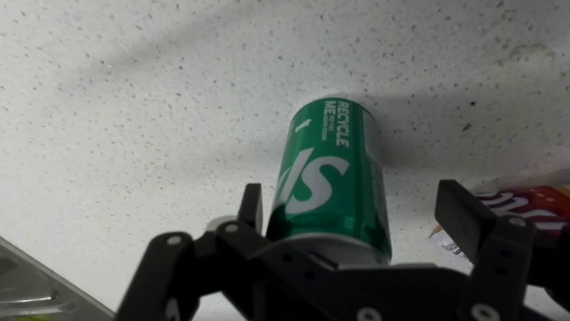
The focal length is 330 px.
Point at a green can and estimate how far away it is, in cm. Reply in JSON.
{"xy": [329, 216], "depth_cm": 12.9}
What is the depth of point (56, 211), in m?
0.328
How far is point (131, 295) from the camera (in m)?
0.084
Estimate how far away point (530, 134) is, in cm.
20.1
